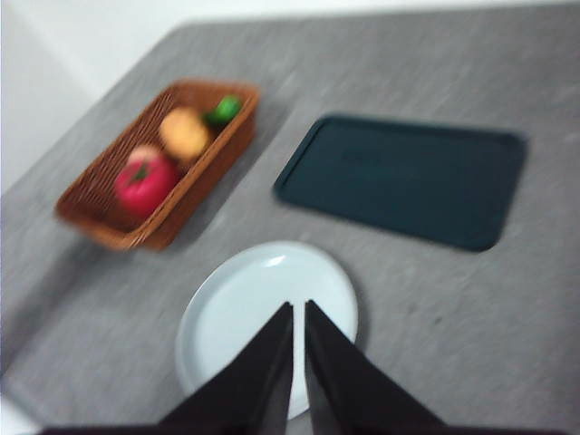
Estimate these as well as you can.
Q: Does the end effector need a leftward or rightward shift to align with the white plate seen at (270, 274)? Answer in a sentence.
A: Relative to the end effector, the white plate seen at (270, 274) falls on the left.
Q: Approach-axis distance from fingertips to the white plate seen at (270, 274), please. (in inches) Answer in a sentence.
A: Counting only the direction the gripper points, the white plate seen at (270, 274) is ahead of the jaw tips by 11.5 in.
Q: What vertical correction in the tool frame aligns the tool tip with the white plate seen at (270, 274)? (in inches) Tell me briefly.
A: Move the gripper 5.9 in down.
